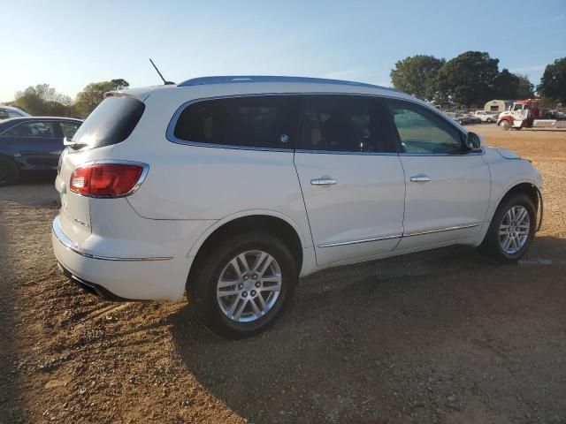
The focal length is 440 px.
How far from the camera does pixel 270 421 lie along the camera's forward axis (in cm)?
238

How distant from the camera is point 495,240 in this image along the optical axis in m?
4.55

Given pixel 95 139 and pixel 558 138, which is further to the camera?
pixel 558 138

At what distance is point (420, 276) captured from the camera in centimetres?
439

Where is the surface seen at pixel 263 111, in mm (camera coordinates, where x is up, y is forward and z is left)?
(723, 3184, 143)

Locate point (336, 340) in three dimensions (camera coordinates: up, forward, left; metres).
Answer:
(-0.93, 3.19, -0.39)

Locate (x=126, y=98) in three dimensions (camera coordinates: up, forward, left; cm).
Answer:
(79, 308, 109)

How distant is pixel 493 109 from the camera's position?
74.4 metres

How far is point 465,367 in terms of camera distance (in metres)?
2.86

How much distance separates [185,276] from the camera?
2.86 metres

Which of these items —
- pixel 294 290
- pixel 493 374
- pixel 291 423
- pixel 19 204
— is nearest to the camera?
pixel 291 423

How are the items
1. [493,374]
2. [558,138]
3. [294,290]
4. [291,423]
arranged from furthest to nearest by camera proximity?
[558,138] → [294,290] → [493,374] → [291,423]

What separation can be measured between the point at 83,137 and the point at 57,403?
1745mm

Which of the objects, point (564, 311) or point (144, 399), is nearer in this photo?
point (144, 399)

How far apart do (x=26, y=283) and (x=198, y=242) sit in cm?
226

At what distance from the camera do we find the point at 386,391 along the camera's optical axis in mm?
2627

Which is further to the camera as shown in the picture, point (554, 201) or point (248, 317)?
point (554, 201)

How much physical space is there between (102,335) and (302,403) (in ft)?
5.29

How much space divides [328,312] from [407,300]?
2.43ft

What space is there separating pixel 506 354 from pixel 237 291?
1886mm

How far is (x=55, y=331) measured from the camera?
10.7ft

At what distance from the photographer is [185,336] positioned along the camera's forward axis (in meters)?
3.25

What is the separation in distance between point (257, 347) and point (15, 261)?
3.07 meters
